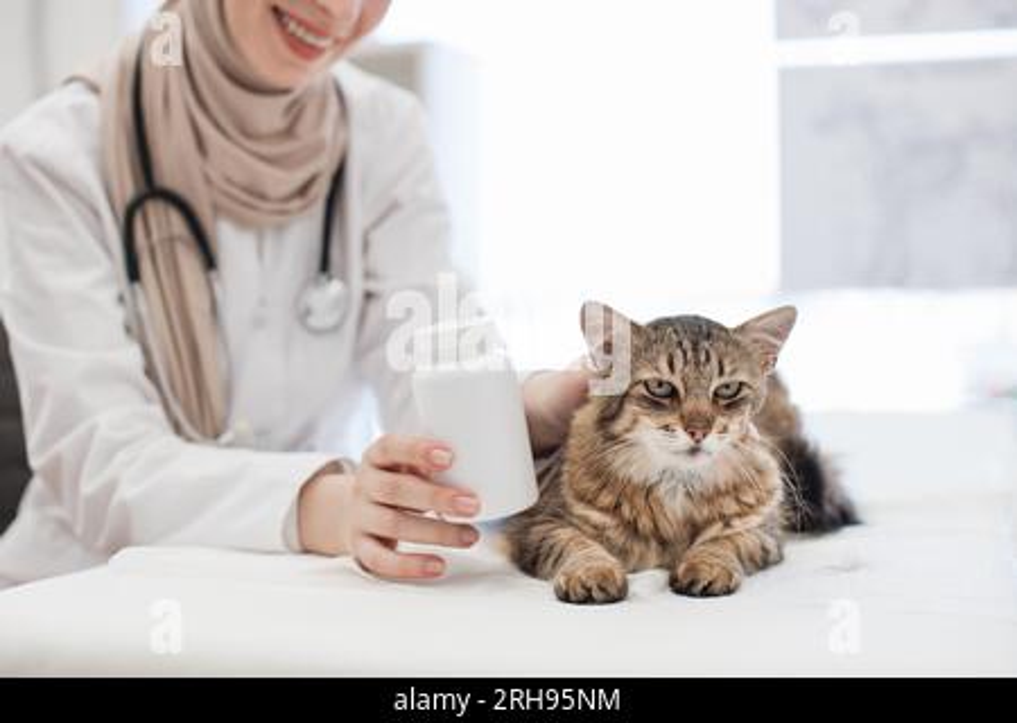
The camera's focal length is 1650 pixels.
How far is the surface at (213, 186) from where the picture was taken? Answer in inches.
The depth is 59 inches.
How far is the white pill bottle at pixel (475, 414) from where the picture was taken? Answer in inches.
The depth is 42 inches.
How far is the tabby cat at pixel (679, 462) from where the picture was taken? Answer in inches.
The depth is 44 inches.
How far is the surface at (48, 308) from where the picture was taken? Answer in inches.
The depth is 54 inches.
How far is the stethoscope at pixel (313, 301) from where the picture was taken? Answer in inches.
The depth is 60 inches.
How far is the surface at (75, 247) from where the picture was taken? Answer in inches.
The depth is 55 inches.
